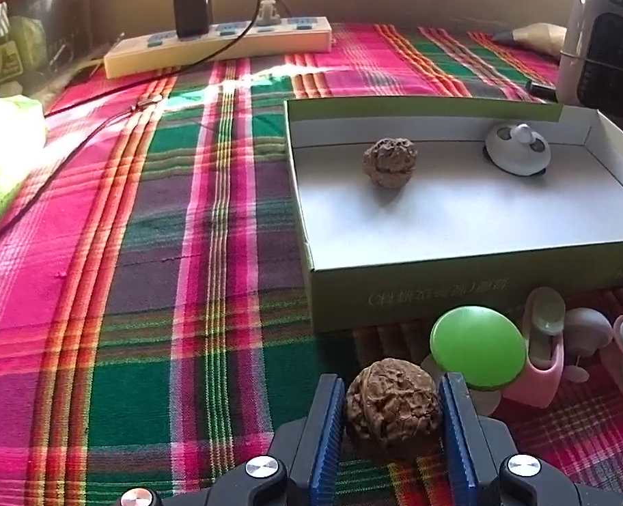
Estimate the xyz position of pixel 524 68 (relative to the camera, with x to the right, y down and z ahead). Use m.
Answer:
(0.248, -0.232, 0.432)

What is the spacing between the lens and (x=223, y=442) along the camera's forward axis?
5.42 inches

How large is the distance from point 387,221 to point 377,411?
12.9 cm

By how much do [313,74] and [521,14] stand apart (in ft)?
1.486

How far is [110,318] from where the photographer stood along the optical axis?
177 millimetres

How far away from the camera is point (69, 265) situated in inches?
7.96

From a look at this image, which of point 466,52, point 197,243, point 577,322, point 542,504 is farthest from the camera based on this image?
point 466,52

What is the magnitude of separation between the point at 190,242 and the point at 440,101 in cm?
17.7

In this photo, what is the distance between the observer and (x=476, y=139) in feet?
0.900

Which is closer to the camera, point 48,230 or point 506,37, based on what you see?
point 48,230

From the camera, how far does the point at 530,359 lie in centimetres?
13.4

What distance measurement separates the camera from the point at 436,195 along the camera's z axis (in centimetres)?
23.1

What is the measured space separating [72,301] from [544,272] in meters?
0.221

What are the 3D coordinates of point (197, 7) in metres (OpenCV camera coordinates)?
(-0.135, -0.264, 0.391)

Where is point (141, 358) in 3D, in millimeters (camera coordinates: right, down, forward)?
(-73, 42, 163)

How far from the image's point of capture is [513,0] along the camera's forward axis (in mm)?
540

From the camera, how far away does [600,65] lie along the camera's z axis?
0.285 meters

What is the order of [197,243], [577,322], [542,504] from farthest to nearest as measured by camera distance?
1. [197,243]
2. [577,322]
3. [542,504]

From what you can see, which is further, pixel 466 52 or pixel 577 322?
pixel 466 52

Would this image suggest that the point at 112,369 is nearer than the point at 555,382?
No

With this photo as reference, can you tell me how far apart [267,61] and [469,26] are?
1.252ft

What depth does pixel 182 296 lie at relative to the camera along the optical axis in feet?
0.609

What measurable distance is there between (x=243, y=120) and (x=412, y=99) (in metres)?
0.123
